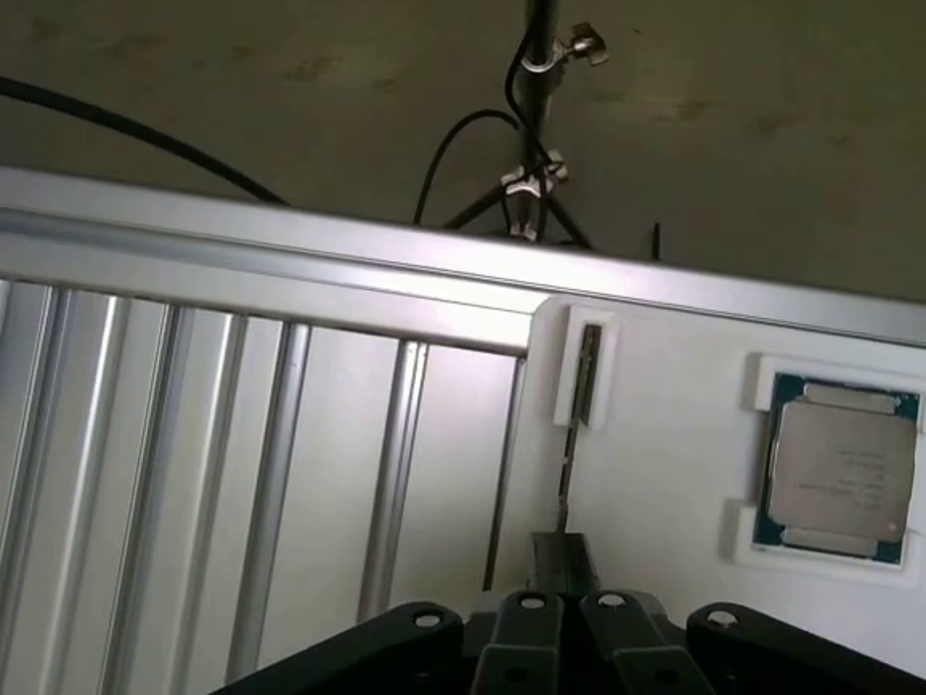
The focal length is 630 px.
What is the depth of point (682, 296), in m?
0.212
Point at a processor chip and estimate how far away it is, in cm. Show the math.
Pixel: (843, 438)
Edges: (827, 550), (850, 385)
Size in pixels = sqrt((850 - 827)^2 + (550 - 385)^2) = 167 px
Actual size ≈ 5.1 cm
Depth = focal length * actual size / size in pixels = 630 * 5.1 / 167 = 19.2 cm
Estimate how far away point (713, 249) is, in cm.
108.1
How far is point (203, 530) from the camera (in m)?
0.209
